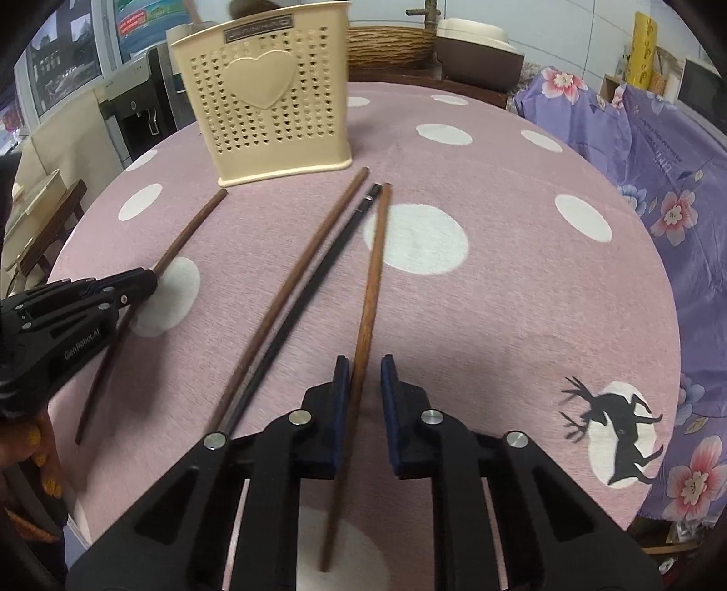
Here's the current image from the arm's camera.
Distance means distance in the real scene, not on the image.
The estimated distance from the spot at column 275, row 140 to the spot at column 201, row 149 is 7.7 in.
Along the camera's viewing axis, the spot at column 268, row 405 is 4.7 in out.
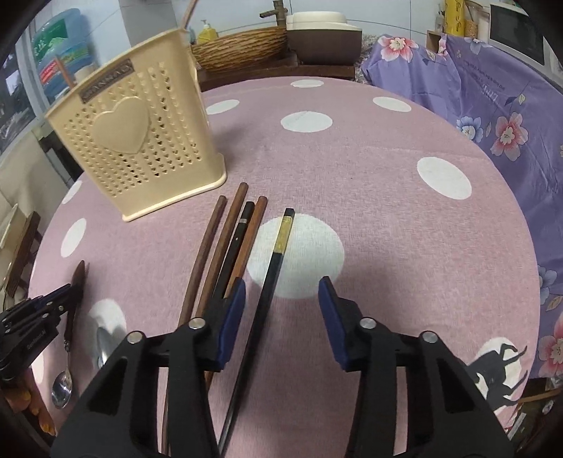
The estimated distance from the spot at column 181, row 312 to the spot at column 184, row 379 is 3.7 in.
Along the camera's viewing axis, the spot at column 184, row 379 is 1.9 in out.
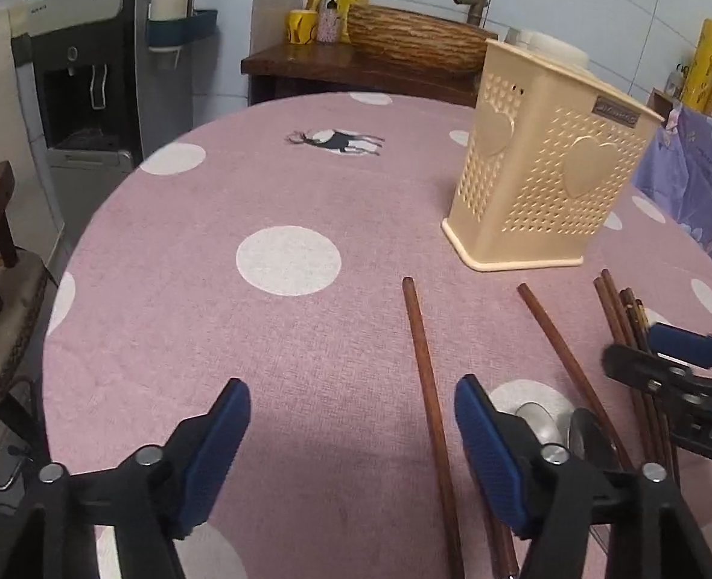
The estimated distance from the spot at column 295, row 381 to the spot at column 179, row 347 is 2.6 in.
Along the camera's viewing axis, the spot at column 459, row 8 is 34.4 in out.
